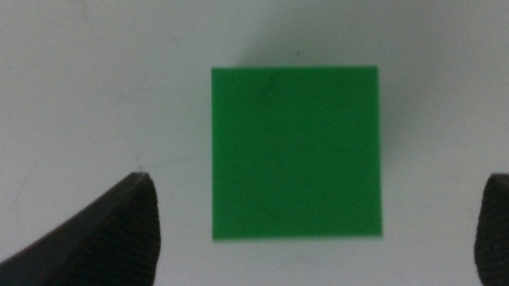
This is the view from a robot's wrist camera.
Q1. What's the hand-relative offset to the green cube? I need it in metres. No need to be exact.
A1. 0.01 to the left / 0.01 up / 0.04 forward

